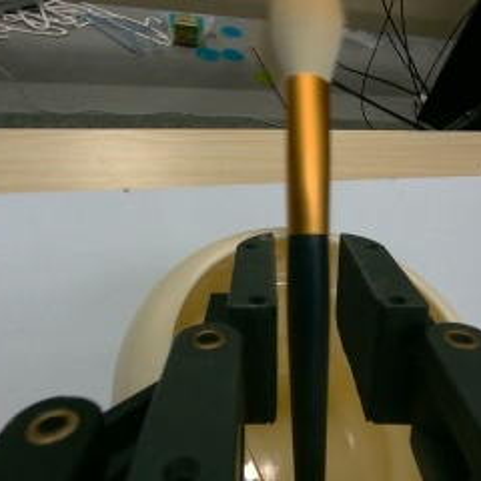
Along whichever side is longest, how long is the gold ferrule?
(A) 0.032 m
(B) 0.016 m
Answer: A
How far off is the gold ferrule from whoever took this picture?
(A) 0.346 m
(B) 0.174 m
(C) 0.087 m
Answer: C
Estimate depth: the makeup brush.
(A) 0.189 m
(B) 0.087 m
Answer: B
